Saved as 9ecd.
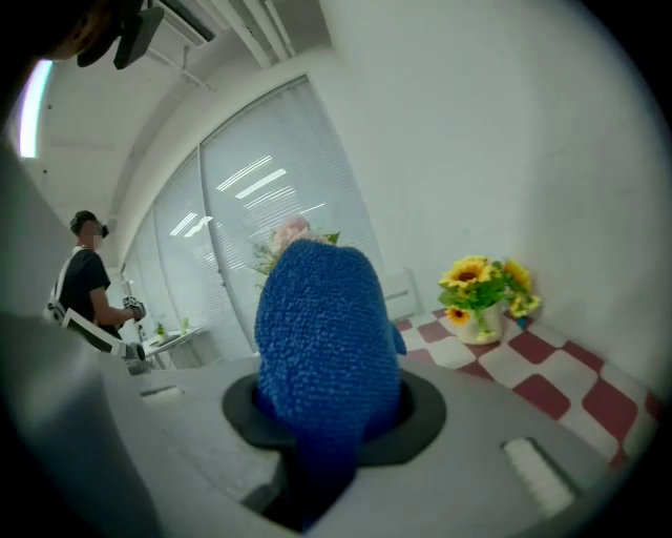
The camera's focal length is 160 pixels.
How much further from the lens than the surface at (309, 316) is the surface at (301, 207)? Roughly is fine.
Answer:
0.79 m more distance.
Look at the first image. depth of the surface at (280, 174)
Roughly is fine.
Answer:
0.85 m.
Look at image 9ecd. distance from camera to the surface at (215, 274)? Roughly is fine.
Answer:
Estimated at 1.04 m.
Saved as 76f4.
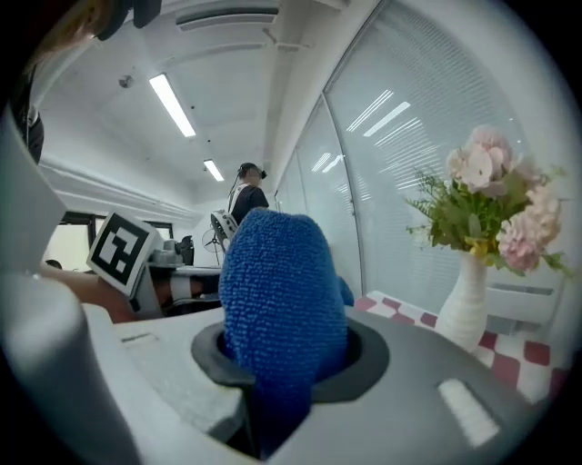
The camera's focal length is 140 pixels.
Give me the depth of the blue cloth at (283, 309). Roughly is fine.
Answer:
Somewhere near 0.06 m.
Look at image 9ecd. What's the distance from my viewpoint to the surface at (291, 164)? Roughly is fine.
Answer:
Roughly 0.83 m.
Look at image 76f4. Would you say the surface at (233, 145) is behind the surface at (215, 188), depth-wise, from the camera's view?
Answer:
no
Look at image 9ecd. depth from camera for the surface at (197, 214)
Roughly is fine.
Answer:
Approximately 1.02 m.
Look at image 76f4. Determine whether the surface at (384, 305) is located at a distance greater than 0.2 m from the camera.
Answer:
yes
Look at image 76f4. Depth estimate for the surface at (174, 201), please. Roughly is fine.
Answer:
Approximately 2.96 m.
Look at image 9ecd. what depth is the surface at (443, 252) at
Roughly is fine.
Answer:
Roughly 0.70 m from the viewpoint.
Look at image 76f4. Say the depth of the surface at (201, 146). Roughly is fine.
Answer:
I'd say 2.51 m.
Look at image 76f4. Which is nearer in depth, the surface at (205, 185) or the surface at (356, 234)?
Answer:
The surface at (356, 234).
